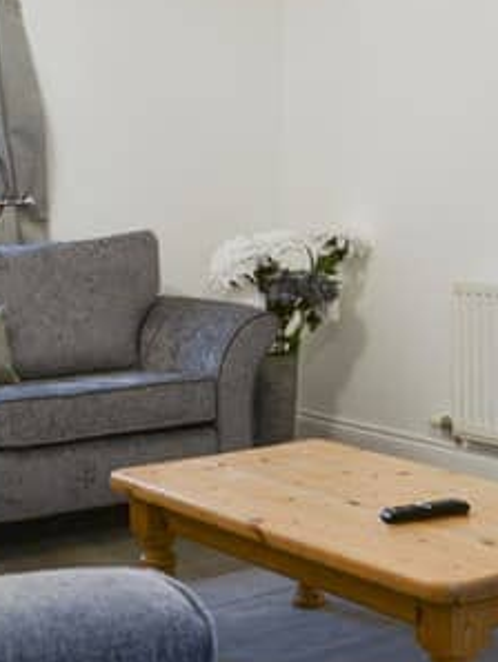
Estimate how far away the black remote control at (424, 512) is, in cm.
253.5
